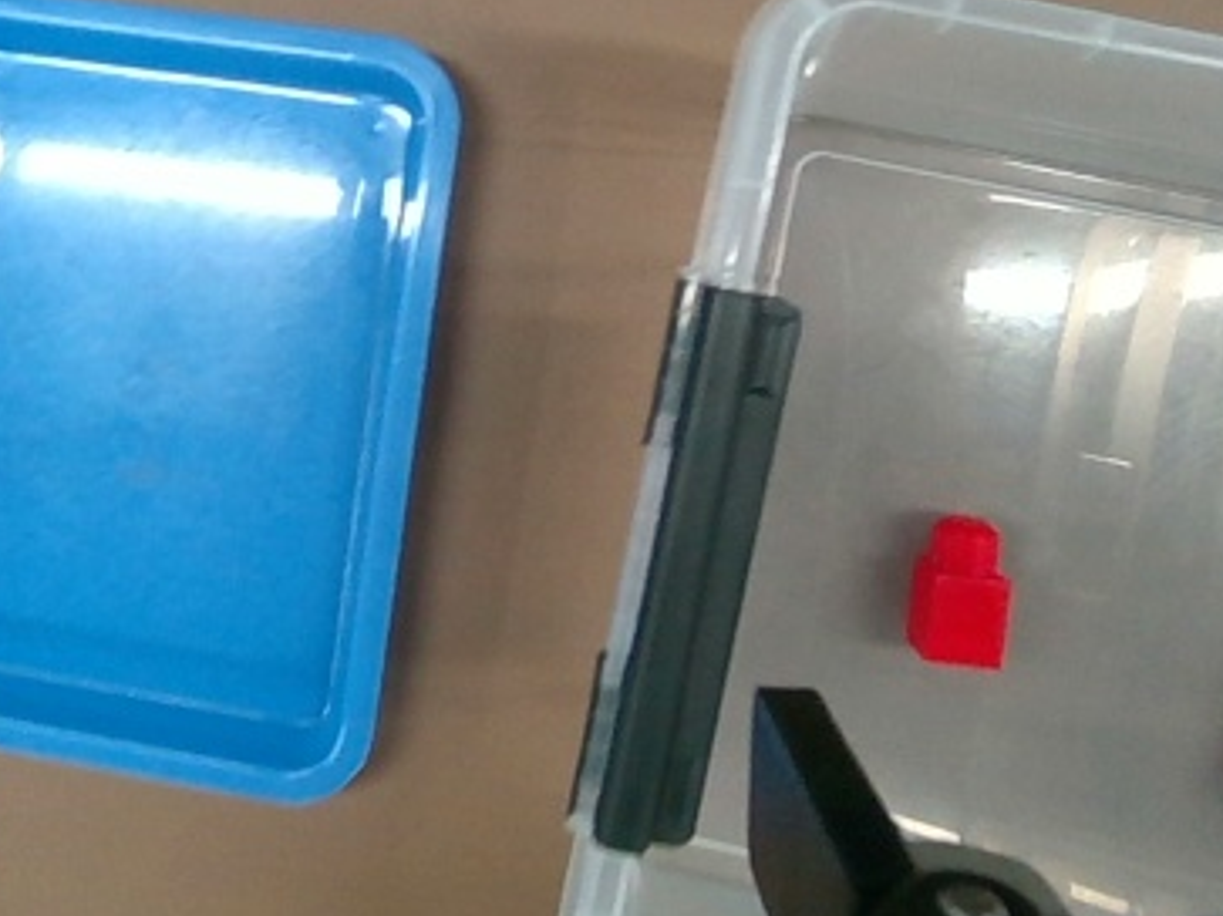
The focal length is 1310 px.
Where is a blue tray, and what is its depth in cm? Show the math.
Location: (149, 230)
Edge pixels: (71, 759), (177, 15)
Apparent span = √((177 − 71)² + (759 − 15)²) = 752 px
True span ≈ 33.0 cm
Distance = focal length × true span ÷ apparent span = 1310 × 33.0 ÷ 752 = 57.5 cm
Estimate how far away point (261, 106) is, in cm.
58.7
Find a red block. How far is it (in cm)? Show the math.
Location: (958, 591)
Edge pixels: (953, 665), (969, 518)
Apparent span = √((969 − 953)² + (665 − 518)²) = 148 px
True span ≈ 5.9 cm
Distance = focal length × true span ÷ apparent span = 1310 × 5.9 ÷ 148 = 52.2 cm
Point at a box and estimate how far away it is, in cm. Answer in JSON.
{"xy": [1069, 247], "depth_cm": 55.1}
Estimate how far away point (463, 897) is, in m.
0.581
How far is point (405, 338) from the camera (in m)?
0.554
